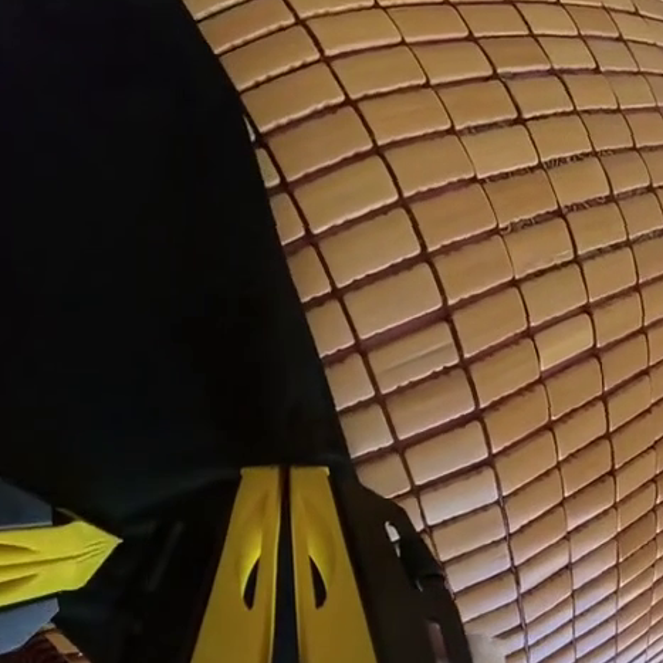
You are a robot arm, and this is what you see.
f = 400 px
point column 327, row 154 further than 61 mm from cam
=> Yes
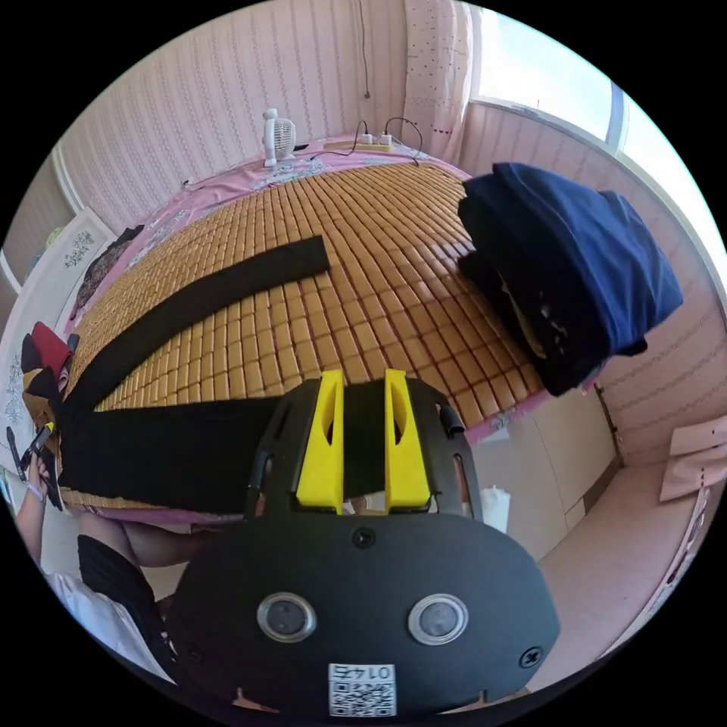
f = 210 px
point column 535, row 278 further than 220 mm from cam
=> No
